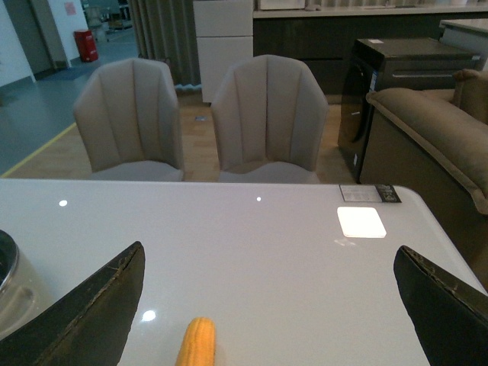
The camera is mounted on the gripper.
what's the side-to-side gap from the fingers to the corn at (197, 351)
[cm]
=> 6.5 cm left
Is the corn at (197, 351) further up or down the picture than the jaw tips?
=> Down
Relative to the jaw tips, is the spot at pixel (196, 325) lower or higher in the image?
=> Lower
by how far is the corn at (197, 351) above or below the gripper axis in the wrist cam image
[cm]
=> 28.0 cm down
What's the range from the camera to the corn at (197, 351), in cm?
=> About 35.9 cm
